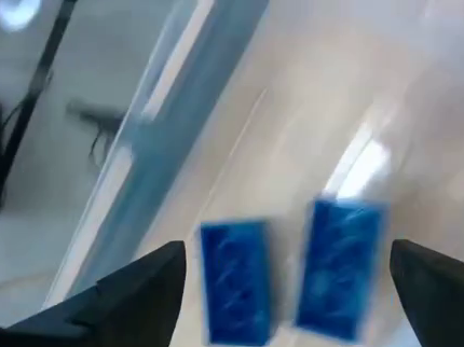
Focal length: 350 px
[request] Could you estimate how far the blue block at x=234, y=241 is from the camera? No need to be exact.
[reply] Looks like 7 inches.
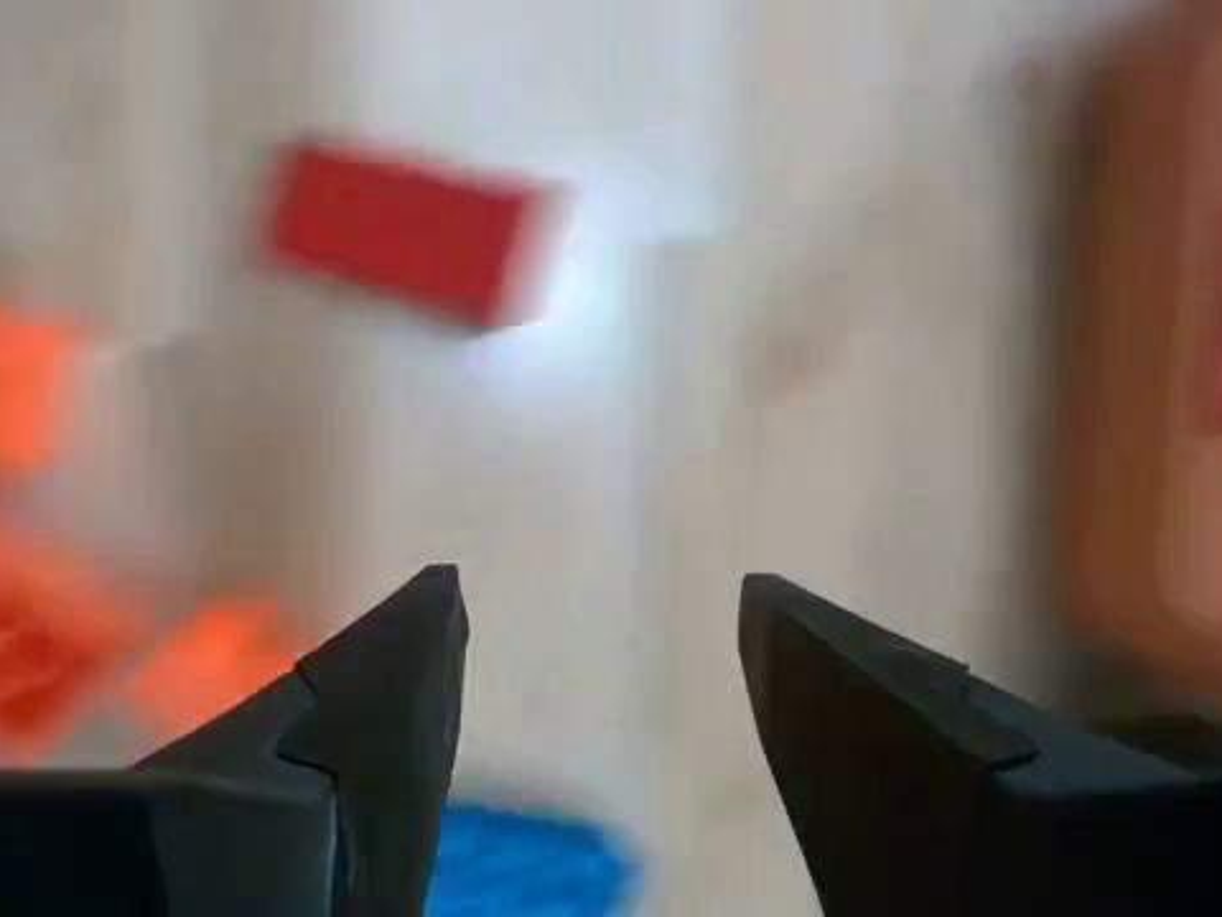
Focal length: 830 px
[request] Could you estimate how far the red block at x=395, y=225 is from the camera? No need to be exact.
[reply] Looks like 7 inches.
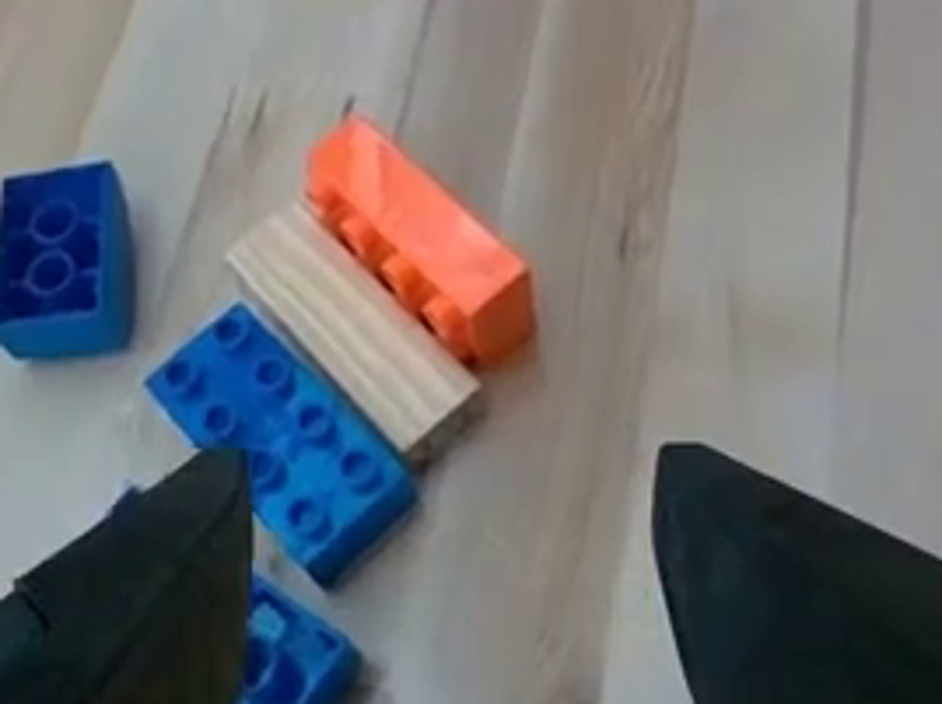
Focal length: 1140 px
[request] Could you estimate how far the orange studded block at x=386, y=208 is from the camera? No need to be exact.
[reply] Looks like 11 inches.
